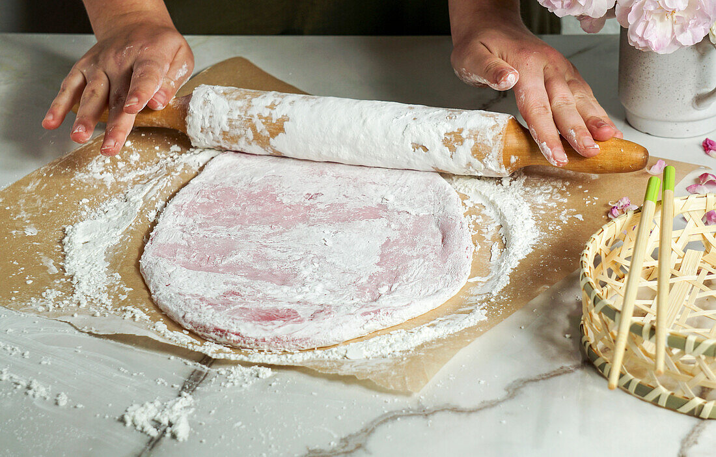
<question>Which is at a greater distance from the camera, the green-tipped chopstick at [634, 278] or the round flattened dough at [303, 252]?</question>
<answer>round flattened dough</answer>
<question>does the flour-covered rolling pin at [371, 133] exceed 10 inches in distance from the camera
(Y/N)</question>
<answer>Y</answer>
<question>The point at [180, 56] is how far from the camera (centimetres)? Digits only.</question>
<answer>96.3</answer>
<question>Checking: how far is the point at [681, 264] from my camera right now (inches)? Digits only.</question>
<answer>28.1</answer>
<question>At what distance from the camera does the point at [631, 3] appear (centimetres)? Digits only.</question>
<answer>76.0</answer>
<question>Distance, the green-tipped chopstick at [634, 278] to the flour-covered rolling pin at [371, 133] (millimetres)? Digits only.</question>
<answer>316</answer>
